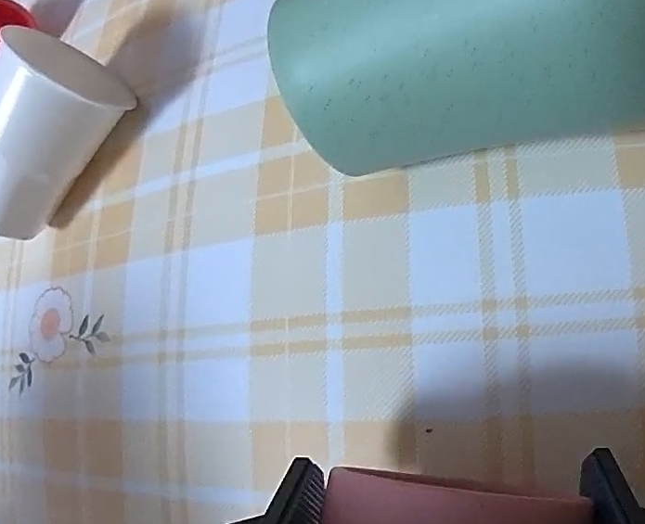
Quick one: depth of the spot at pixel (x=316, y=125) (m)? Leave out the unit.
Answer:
0.124
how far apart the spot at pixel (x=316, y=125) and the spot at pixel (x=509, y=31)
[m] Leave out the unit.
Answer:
0.046
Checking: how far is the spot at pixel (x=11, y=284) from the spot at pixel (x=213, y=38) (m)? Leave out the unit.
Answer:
0.136
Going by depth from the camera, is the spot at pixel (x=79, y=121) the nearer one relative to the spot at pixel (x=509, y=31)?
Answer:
No.
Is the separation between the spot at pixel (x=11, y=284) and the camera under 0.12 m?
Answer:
No.
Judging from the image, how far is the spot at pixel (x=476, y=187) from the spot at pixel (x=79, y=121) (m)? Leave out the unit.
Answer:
0.136
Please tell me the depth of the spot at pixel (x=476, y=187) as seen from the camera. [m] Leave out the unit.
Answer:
0.145
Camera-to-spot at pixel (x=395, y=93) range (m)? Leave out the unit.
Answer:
0.114
